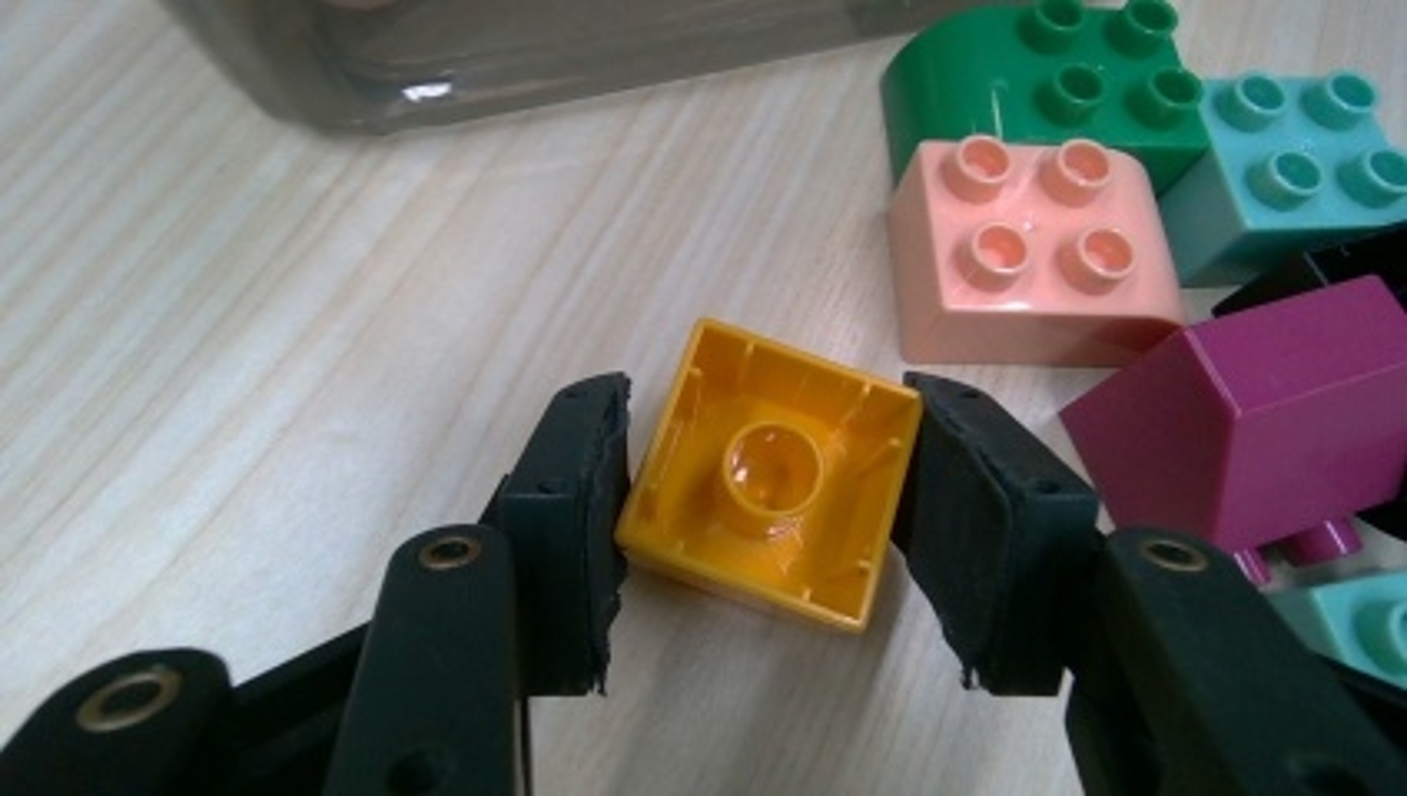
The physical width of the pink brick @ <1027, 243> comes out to 4.3 centimeters.
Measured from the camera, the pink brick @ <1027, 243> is 10.6 centimeters away.
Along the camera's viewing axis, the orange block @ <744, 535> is 9.1 centimeters out.
